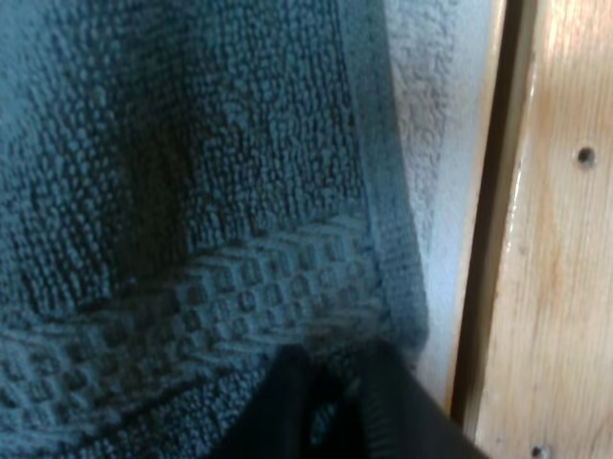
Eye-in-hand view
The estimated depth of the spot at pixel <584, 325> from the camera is 4in.
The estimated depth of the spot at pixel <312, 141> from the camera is 4in.
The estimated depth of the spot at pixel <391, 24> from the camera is 4in.
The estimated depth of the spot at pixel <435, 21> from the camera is 4in.
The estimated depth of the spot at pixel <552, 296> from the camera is 4in.
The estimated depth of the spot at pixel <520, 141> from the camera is 4in.
